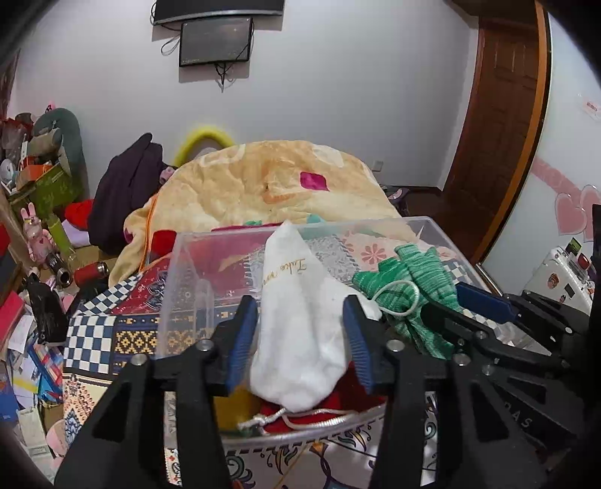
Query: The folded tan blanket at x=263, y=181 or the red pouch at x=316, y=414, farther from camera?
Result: The folded tan blanket
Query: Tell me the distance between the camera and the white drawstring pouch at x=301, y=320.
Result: 11.8 centimeters
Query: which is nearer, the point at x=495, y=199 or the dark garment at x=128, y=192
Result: The dark garment at x=128, y=192
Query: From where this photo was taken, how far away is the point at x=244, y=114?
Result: 121.5 centimeters
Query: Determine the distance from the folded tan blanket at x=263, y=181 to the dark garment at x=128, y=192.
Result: 42.3 centimeters
